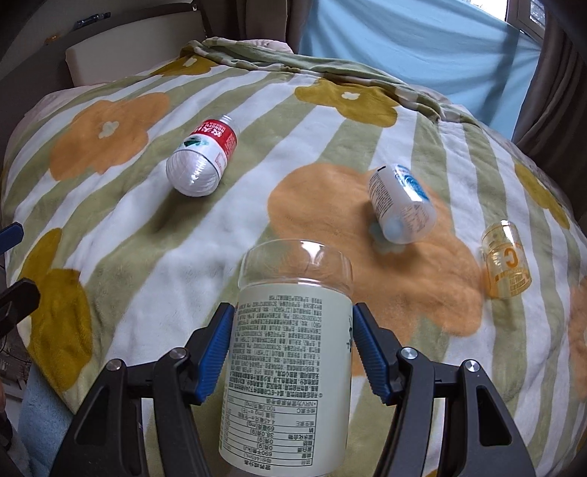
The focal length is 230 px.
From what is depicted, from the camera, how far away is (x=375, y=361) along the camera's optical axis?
0.07 meters

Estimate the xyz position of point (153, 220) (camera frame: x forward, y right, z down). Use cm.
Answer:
(22.7, -15.9, -2.2)

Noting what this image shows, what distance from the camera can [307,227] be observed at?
23.1 centimetres

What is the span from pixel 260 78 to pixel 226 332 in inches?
23.51

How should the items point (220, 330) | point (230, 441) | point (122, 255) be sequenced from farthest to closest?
point (122, 255) > point (220, 330) > point (230, 441)

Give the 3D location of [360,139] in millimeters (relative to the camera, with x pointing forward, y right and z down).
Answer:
(348, 111, -165)

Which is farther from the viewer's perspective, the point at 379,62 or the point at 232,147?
the point at 379,62

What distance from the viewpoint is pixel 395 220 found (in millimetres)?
206

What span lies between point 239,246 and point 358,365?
5.72 inches

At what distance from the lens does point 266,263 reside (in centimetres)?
10.2

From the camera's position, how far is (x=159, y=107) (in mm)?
380

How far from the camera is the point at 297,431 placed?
58 millimetres

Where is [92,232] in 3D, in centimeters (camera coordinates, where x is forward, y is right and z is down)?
(20.9, -25.2, -1.2)

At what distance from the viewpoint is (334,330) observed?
3.24 inches

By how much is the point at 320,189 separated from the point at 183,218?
0.16m

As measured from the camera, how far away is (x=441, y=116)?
1.496 feet

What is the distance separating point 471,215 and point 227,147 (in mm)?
344

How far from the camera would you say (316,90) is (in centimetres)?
45.6

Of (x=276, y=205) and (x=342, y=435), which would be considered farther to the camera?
(x=276, y=205)

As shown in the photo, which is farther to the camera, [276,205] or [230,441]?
[276,205]

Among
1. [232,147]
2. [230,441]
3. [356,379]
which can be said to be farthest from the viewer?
[232,147]

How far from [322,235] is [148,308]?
0.18 m

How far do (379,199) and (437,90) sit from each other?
0.99 metres
